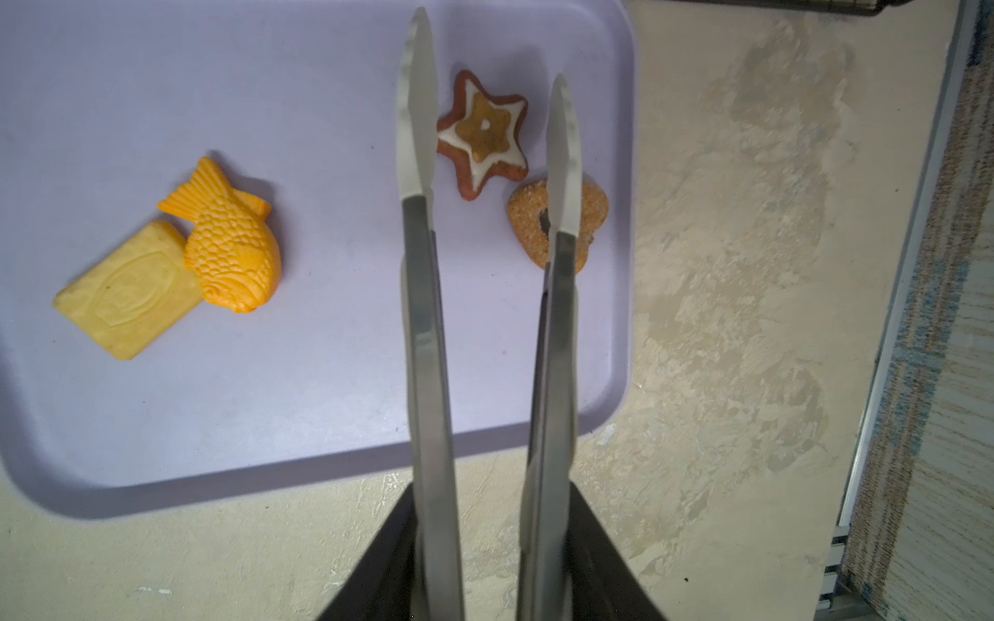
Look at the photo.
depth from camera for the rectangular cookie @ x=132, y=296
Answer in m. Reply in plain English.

The camera is separated from the rectangular cookie @ x=132, y=296 by 0.16 metres.

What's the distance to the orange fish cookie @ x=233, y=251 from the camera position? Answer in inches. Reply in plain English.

From where the picture was taken, the orange fish cookie @ x=233, y=251 is about 6 inches away.

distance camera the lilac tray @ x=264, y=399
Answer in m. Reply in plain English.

Measured from the camera, the lilac tray @ x=264, y=399 is 0.19 metres away.

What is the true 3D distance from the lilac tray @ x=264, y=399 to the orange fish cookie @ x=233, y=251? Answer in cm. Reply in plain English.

The lilac tray @ x=264, y=399 and the orange fish cookie @ x=233, y=251 are 8 centimetres apart.

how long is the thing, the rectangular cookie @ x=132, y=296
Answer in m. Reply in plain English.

End to end, the rectangular cookie @ x=132, y=296 spans about 0.05 metres.

